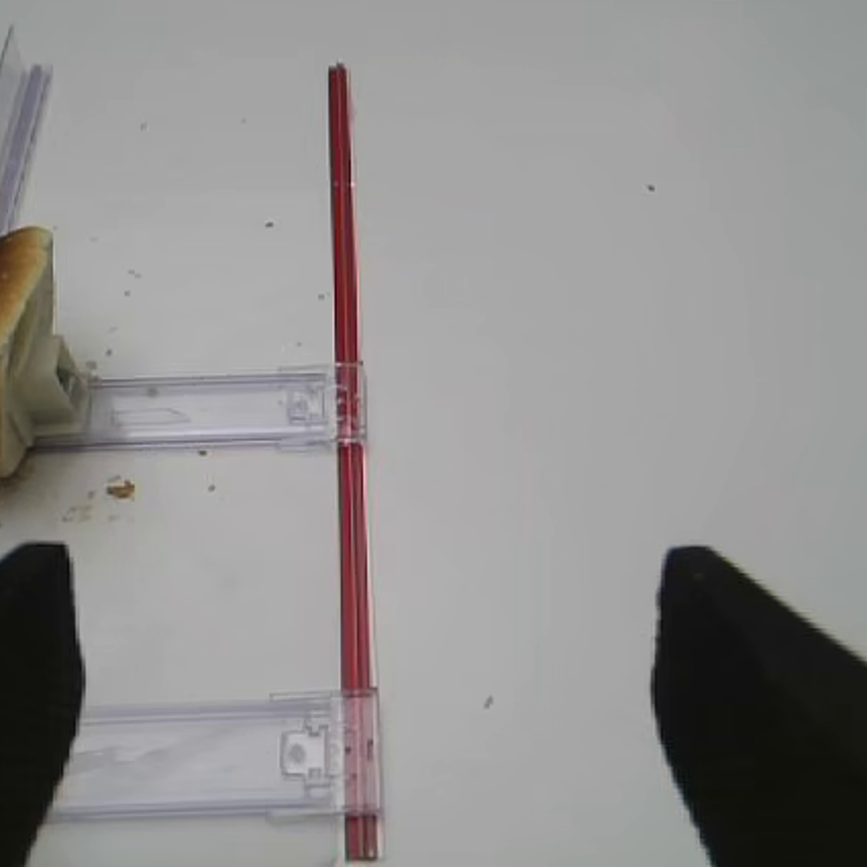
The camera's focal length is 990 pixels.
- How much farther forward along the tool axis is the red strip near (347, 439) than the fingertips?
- roughly 10.4 inches
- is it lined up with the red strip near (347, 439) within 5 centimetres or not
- no
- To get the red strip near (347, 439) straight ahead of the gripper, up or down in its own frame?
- down
